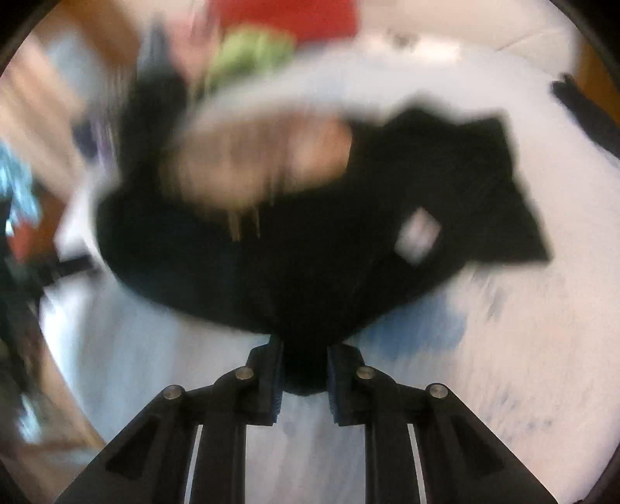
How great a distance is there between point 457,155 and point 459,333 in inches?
5.88

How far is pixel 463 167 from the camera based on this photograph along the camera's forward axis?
0.160 metres

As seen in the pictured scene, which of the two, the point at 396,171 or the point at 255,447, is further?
the point at 396,171

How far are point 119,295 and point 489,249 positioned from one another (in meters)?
0.384

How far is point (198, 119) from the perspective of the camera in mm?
345

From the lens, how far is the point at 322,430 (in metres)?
0.132

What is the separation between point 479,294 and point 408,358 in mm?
70

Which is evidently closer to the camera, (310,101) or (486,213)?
(486,213)

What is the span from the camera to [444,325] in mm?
138

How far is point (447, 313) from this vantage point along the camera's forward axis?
141 millimetres

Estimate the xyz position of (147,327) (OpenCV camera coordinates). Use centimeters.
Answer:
(-16.6, 6.5, 20.2)

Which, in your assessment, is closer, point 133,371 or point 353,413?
point 353,413

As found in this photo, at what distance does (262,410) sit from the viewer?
0.201ft

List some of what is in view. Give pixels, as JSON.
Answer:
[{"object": "small white label", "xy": [418, 233]}]

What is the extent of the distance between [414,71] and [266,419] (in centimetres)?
45.8

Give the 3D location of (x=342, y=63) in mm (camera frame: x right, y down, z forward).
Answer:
(65, -364, 318)

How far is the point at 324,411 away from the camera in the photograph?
13.7cm

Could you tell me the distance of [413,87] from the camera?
0.809 ft
